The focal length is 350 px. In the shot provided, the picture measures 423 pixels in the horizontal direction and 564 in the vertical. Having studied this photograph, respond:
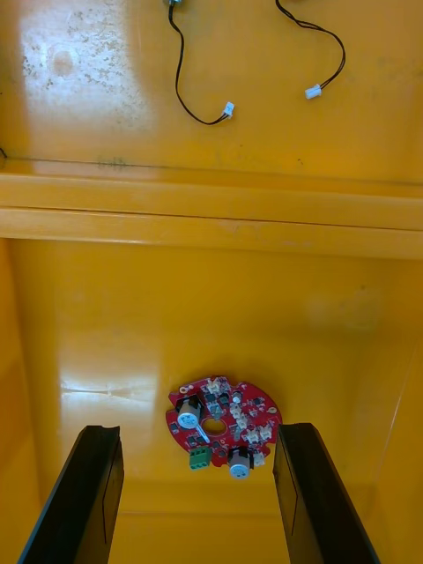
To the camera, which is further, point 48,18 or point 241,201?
point 48,18

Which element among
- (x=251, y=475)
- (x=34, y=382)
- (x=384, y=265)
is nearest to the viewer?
(x=384, y=265)

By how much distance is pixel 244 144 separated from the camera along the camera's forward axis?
21.6 centimetres

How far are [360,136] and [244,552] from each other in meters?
0.348

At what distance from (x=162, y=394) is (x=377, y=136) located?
0.784 ft

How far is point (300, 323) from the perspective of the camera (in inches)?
10.14

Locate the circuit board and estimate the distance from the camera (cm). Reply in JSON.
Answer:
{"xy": [223, 425], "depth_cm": 27.8}

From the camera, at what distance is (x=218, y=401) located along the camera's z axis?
0.264m

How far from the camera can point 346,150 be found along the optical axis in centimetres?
21.8

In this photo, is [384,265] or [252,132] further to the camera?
[384,265]

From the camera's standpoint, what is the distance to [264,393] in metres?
0.259

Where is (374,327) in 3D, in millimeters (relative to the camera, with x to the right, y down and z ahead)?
(130, 41, 260)

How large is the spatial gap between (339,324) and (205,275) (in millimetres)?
108

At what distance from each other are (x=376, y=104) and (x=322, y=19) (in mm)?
58

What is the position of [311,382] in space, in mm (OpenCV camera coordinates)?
(86, 87, 275)

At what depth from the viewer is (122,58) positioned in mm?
200

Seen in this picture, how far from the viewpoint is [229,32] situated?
0.196m

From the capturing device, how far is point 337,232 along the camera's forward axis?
6.68 inches
